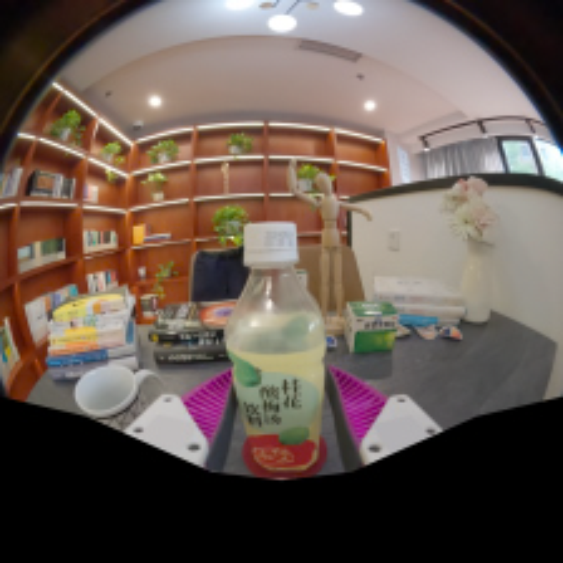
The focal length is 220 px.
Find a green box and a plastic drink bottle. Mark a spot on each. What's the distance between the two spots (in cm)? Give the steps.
Green box: pixel (368, 327), depth ≈ 34.3 cm
Plastic drink bottle: pixel (277, 345), depth ≈ 9.9 cm
Offset across the image ≈ 15.3 cm
Depth offset = 34.3 − 9.9 = 24.4 cm
Distance = √(offset across the image² + depth offset²) = √(15.3² + 24.4²) = 28.8 cm
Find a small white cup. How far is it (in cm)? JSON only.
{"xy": [119, 390], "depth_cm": 15.4}
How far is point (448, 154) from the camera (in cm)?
171.0
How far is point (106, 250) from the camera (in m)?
1.67
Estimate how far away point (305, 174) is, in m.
2.11
